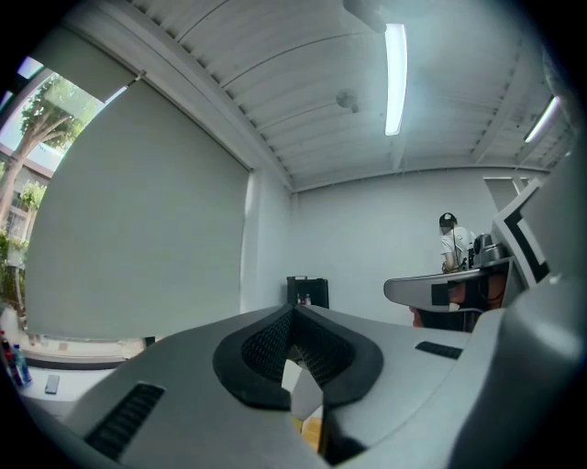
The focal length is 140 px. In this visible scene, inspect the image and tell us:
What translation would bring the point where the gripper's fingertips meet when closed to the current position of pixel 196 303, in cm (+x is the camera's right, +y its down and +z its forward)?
(-81.3, 52.3, 84.7)

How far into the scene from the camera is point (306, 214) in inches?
103.08

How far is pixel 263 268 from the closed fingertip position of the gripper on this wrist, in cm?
157.9

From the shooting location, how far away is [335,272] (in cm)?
215.0

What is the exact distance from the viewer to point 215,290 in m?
1.168

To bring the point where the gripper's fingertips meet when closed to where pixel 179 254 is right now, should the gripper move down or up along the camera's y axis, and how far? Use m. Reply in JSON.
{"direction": "down", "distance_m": 0.094}

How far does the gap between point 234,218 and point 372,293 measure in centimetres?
221.6

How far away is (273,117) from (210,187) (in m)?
1.183

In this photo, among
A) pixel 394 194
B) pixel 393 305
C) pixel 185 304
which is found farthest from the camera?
pixel 394 194

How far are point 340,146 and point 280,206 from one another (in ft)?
4.489

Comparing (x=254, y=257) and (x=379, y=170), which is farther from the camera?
(x=379, y=170)

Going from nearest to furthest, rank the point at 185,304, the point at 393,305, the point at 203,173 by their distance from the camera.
the point at 185,304 < the point at 203,173 < the point at 393,305

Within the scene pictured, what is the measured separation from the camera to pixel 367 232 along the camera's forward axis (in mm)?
2114

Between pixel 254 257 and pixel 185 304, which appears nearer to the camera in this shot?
pixel 185 304

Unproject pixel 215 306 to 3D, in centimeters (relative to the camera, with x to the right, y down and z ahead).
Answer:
(-72.3, 67.5, 112.7)

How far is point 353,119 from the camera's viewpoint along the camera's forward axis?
138.8cm

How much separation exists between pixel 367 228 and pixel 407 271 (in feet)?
3.089

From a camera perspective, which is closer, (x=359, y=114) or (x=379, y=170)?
(x=359, y=114)

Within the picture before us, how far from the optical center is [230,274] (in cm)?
138.0

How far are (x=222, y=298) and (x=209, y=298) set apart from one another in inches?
6.16

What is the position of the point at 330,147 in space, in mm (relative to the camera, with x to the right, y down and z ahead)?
(592, -1373, 1881)

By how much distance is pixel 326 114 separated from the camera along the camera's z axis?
1375 millimetres

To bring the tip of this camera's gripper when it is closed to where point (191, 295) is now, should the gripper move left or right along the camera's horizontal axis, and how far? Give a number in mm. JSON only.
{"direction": "left", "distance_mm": 834}

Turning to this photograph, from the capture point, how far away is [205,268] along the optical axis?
1117mm

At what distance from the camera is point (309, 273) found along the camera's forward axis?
2.306 meters

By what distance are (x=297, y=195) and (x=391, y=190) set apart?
1800 mm

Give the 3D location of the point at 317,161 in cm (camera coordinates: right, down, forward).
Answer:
(44.1, -128.4, 220.6)
